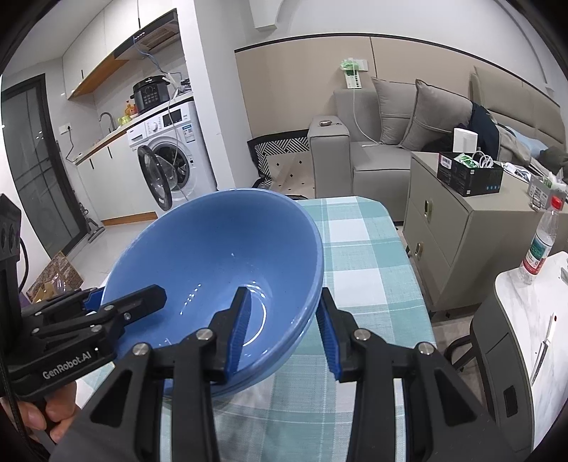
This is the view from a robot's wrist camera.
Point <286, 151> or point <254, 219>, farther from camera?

point <286, 151>

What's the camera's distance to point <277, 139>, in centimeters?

approximately 163.7 cm

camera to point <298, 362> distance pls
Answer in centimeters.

approximately 23.6 cm

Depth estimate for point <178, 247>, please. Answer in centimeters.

approximately 19.5 cm

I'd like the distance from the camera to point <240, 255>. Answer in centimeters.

approximately 20.1 cm

